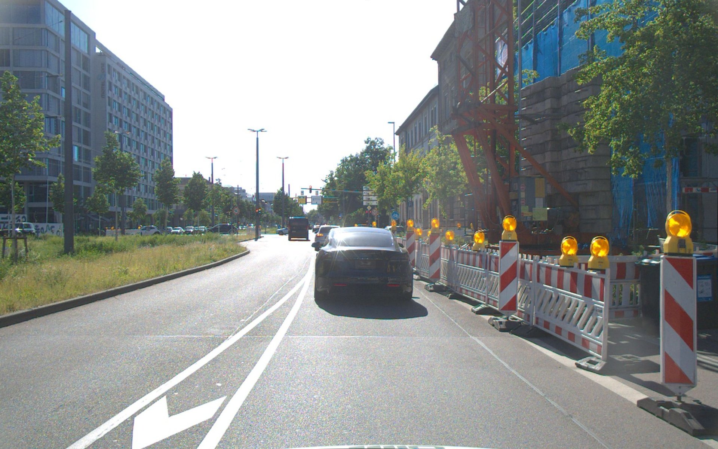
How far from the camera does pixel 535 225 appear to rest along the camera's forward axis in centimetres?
1649

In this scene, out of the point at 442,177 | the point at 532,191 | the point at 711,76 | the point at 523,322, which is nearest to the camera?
the point at 523,322

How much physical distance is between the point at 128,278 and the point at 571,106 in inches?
458

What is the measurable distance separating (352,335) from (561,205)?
9791mm

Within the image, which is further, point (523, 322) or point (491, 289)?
point (491, 289)

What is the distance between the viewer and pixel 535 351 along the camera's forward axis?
7.65m

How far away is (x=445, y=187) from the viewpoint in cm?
3080

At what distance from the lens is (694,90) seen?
1106cm

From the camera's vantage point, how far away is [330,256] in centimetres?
1134

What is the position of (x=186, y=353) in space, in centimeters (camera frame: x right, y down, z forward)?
(-210, 149, 709)

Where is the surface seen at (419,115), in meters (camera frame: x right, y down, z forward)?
(5.49, -10.07, 60.45)

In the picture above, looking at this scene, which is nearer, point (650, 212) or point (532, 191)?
point (532, 191)

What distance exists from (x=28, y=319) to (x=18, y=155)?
42.6 ft

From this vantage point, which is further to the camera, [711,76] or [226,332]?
[711,76]

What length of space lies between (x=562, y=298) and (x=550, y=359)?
1.07 meters

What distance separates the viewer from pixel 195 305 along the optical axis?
435 inches

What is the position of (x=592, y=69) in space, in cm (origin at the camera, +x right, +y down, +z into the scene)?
(443, -280, 1175)

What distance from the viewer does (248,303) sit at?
11416 mm

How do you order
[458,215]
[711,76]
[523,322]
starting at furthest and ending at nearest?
[458,215] > [711,76] > [523,322]

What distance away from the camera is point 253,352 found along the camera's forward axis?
284 inches

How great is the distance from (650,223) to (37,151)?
1874cm

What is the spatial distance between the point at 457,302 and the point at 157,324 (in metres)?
5.94

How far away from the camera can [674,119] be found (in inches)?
407
